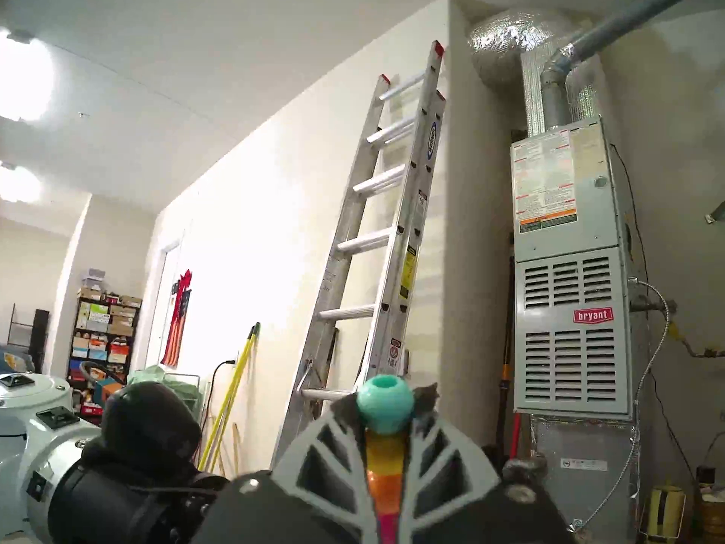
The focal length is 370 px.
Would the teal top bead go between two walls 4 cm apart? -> Yes
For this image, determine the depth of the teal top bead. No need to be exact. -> Estimated at 10 cm.
